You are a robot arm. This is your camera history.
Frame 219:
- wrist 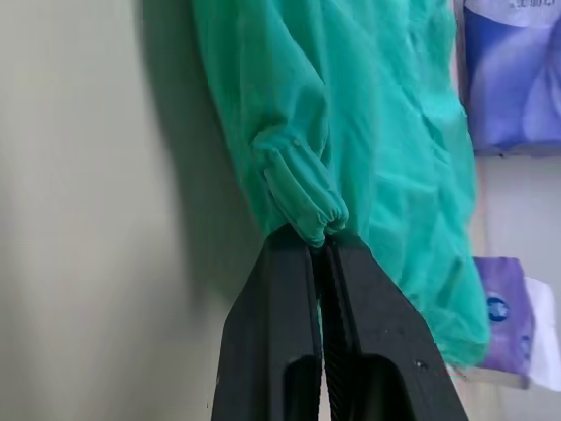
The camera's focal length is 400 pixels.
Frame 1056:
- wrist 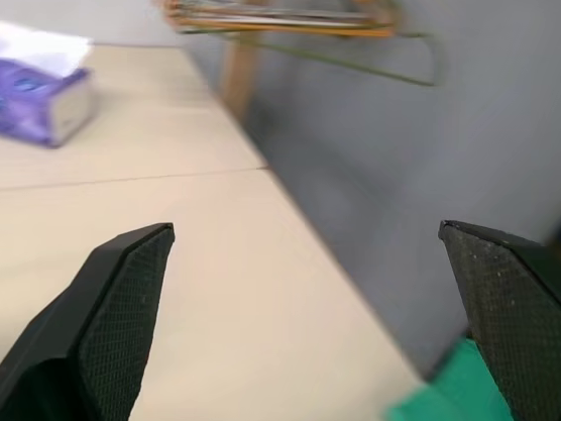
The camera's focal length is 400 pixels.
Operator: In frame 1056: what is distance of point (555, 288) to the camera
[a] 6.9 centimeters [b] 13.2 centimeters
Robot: [a] 6.9 centimeters
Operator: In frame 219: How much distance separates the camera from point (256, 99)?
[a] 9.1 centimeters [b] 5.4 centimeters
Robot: [a] 9.1 centimeters
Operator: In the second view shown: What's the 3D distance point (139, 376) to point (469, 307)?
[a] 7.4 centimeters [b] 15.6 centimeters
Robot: [a] 7.4 centimeters
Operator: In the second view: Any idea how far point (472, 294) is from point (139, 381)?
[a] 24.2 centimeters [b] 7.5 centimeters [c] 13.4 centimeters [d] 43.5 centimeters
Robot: [b] 7.5 centimeters
